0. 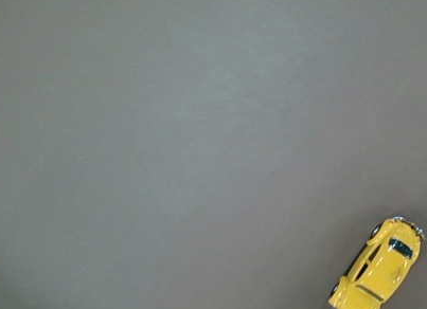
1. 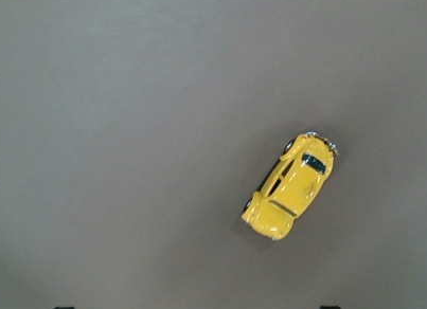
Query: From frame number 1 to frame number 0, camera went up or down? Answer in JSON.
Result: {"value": "up"}
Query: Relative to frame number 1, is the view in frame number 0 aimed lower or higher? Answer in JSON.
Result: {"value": "higher"}
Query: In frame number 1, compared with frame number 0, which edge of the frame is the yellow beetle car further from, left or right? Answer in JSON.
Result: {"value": "right"}
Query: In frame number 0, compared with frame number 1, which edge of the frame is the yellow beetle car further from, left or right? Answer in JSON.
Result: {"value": "left"}
